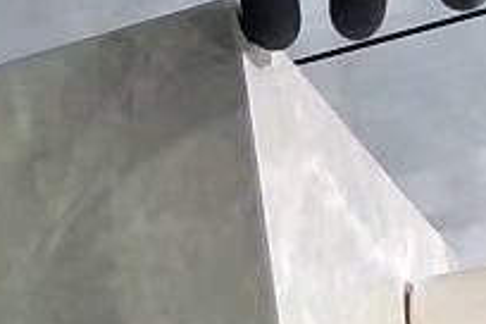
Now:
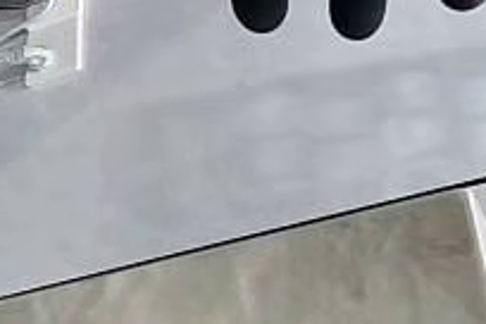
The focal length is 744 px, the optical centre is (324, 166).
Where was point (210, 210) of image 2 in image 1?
hidden
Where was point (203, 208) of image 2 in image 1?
hidden
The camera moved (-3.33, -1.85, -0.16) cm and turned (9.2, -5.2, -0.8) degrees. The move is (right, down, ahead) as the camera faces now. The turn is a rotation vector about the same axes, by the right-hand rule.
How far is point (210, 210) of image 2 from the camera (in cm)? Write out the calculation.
Same point in image 1: hidden, so can't triangulate
Depth ≈ 72.1 cm
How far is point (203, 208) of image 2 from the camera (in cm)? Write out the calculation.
Same point in image 1: hidden, so can't triangulate
Depth ≈ 72.4 cm
